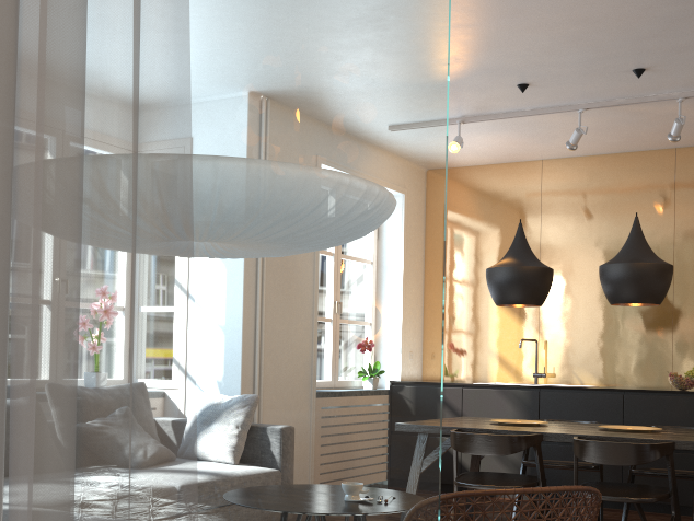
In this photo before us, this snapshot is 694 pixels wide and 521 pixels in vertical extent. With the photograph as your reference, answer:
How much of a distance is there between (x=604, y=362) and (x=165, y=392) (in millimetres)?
7237

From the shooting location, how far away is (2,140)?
2.86 feet

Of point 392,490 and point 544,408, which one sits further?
point 544,408

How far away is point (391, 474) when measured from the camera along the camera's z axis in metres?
1.85

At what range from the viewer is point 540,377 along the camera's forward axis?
804cm

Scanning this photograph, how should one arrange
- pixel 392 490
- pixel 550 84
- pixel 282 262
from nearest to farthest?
pixel 392 490
pixel 282 262
pixel 550 84

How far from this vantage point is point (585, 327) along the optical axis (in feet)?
26.4

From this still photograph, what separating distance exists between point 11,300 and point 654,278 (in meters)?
5.07

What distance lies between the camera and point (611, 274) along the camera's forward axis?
563 cm

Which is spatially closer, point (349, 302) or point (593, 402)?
point (349, 302)

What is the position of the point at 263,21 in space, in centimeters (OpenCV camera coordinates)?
(-18, -51, 211)

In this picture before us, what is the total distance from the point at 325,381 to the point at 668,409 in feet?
18.5

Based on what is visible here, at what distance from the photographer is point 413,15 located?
1935mm

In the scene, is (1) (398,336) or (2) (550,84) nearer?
(1) (398,336)

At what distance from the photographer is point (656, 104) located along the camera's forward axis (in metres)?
6.61

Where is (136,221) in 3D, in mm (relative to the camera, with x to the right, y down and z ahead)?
(-234, -43, 1074)

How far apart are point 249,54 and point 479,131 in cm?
547

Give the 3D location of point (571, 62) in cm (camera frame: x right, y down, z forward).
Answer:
(129, -113, 574)

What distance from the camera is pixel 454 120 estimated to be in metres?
7.03

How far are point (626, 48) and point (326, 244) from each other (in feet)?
13.1

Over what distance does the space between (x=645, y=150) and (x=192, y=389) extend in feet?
24.4

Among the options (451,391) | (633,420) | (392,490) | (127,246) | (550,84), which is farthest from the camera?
(451,391)

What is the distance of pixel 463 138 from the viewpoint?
25.1 ft
